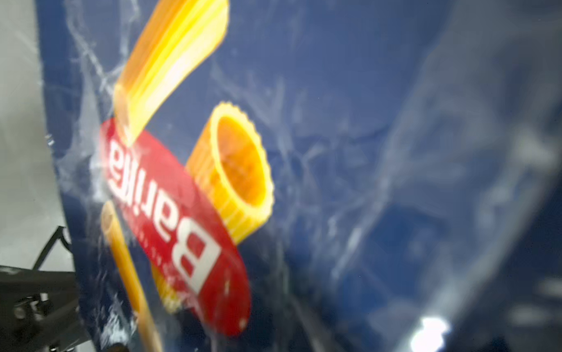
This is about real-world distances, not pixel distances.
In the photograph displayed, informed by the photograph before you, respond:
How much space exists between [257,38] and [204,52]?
1.4 centimetres

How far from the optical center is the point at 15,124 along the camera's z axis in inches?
17.35

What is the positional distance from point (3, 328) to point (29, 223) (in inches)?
18.64

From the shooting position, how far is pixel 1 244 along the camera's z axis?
0.470m

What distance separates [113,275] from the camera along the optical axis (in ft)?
0.350

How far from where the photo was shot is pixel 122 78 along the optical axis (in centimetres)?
7.7

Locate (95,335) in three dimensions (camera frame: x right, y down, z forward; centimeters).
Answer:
(-9.3, 7.5, 12.8)

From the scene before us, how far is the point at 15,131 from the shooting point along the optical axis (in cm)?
44.3

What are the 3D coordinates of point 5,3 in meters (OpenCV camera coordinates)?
(-0.400, -0.232, 0.399)

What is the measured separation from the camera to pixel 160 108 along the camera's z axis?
72mm

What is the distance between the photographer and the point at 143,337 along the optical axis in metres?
0.099

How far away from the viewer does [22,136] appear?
451 millimetres

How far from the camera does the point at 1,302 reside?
13.8cm

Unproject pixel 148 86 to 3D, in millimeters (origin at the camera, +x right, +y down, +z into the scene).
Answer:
(-35, -21, 72)

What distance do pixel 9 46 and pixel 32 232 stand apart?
300 millimetres
